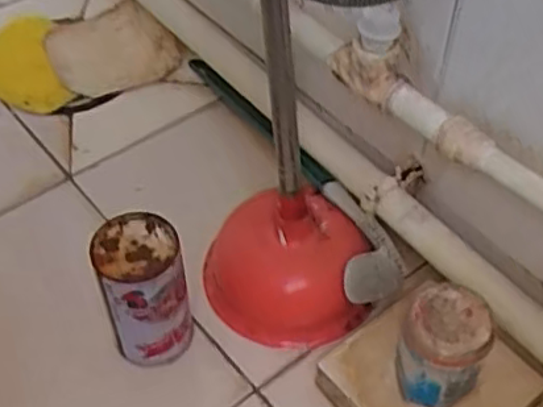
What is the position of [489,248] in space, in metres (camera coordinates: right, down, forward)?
(0.185, 0.038, 0.637)

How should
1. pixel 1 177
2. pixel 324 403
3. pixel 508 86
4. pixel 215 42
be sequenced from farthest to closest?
pixel 215 42 > pixel 1 177 > pixel 324 403 > pixel 508 86

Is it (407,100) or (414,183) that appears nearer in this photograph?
(407,100)

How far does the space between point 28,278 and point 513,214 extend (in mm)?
462

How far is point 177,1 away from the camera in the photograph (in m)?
0.862

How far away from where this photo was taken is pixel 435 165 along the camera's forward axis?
0.662m

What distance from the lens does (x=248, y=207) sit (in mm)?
698

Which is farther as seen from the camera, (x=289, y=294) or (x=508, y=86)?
(x=289, y=294)

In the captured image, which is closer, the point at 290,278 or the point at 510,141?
the point at 510,141

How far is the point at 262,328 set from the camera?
0.656 meters

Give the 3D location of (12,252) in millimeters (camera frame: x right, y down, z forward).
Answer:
(-244, 46, 727)

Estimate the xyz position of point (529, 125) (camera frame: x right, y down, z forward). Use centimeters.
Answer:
(18.8, -5.7, 54.7)

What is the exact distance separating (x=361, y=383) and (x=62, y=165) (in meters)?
0.393

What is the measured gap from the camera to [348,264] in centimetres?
60.2

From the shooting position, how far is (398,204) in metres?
0.645

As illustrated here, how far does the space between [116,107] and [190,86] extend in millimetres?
87

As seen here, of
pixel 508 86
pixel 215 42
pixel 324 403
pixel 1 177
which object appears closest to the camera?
pixel 508 86

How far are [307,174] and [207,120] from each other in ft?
0.647

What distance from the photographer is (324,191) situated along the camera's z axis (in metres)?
0.662

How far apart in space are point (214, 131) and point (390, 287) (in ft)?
1.061

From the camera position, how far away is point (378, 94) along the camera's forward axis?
61.3 centimetres

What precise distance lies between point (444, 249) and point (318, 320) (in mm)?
121

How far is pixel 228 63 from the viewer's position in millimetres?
927
